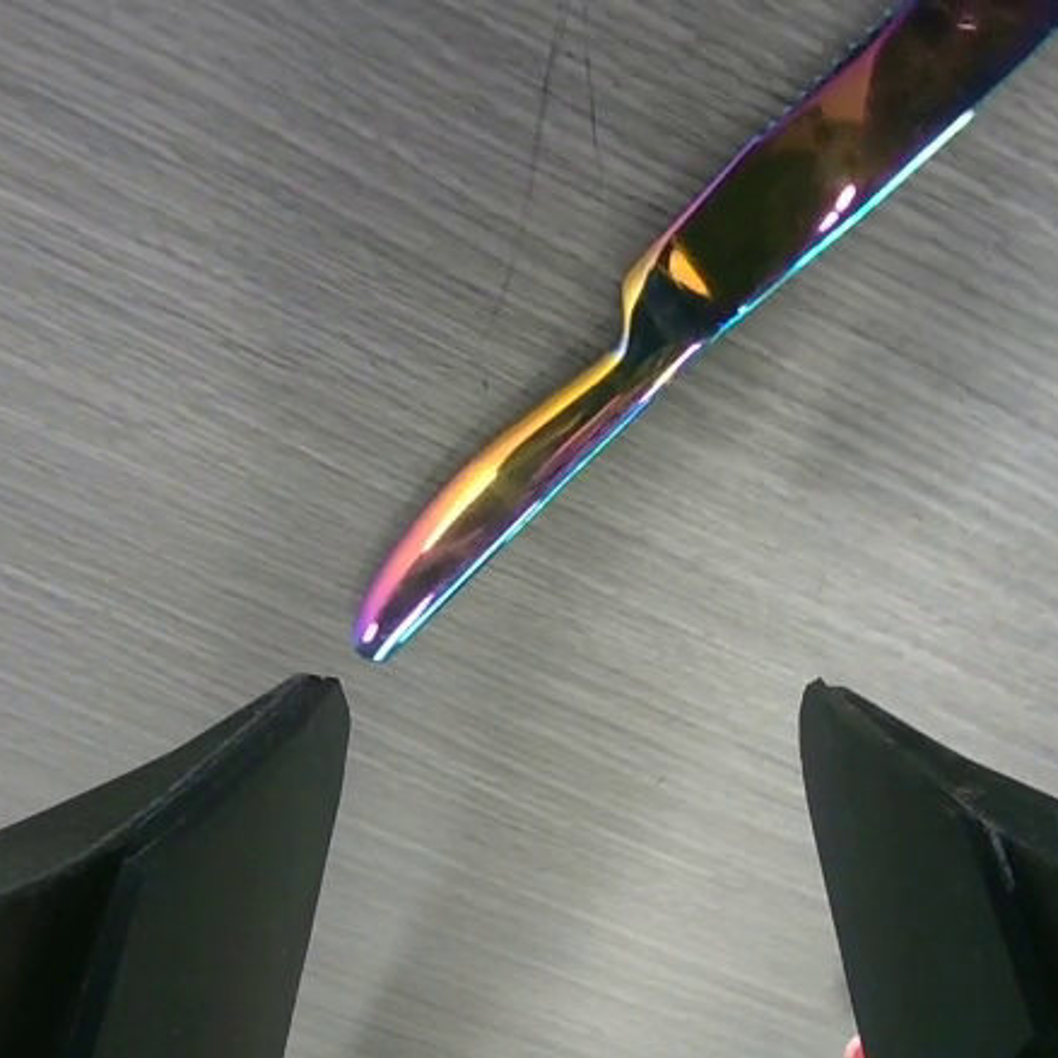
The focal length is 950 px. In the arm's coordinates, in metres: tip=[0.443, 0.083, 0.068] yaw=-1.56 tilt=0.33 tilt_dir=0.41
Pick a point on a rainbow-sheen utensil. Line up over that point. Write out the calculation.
Rainbow-sheen utensil: pixel (914, 83)
Spot straight below the gripper: (608, 533)
Offset right in the picture ≈ 0.045 m
Offset up in the picture ≈ 0.085 m
Picture right, in the arm's axes = (cos(yaw), sin(yaw)) = (cos(-1.56), sin(-1.56)) = (0.011, -1.000)
Picture up, in the arm's axes = (-sin(yaw), cos(yaw)) = (1.000, 0.011)
Move = offset right * picture right + offset up * picture up = 0.045 * (0.011, -1.000) + 0.085 * (1.000, 0.011) = (0.085, -0.044) m
Goal = tip + move = (0.443, 0.083) + (0.085, -0.044) = (0.528, 0.039) m
Distance to move = sqrt(0.085^2 + (-0.044)^2) = 0.096 m
Already lined up (within 0.02 m)? 0.096 >= 0.02, so no
